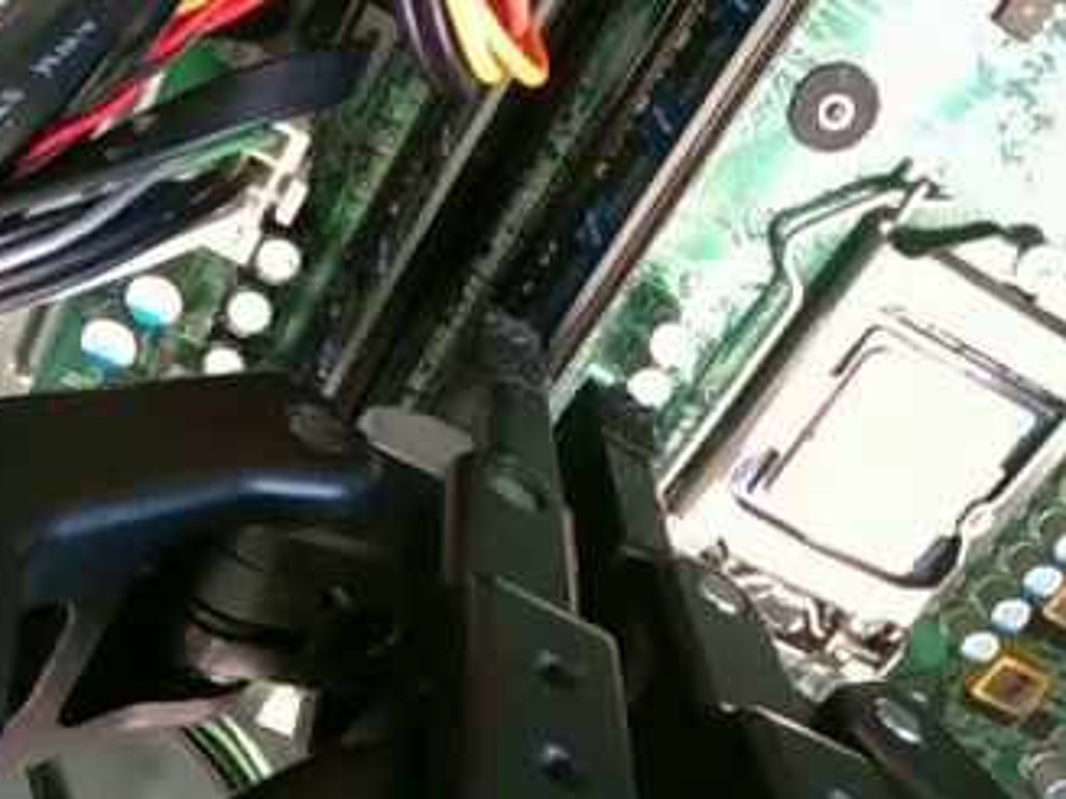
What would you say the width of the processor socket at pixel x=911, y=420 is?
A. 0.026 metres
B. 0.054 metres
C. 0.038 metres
B
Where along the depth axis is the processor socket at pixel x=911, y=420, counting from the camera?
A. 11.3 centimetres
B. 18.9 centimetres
B
